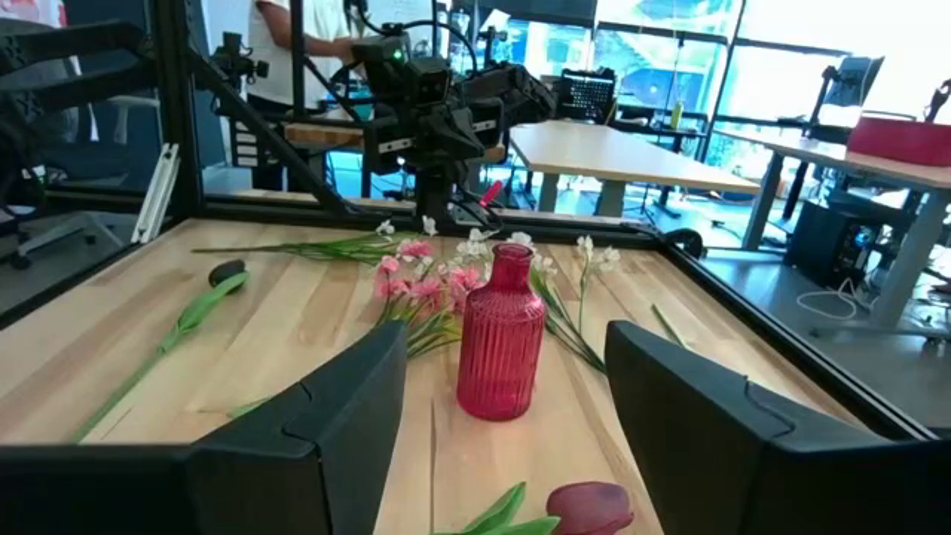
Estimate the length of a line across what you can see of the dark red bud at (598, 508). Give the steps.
True span ≈ 4.7 cm
Opposite edges: (546, 508), (632, 508)
Span in the image = 632 - 546 = 86 px
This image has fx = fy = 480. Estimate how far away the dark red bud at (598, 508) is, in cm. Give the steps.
Depth = focal length · true span / span in the image = 480 · 4.7 / 86 = 26.2 cm
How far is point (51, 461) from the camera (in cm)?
3.4
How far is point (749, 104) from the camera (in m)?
4.535
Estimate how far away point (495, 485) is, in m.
0.302
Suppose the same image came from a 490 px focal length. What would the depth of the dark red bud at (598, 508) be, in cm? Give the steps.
Depth = focal length · true span / span in the image = 490 · 4.7 / 86 = 26.8 cm
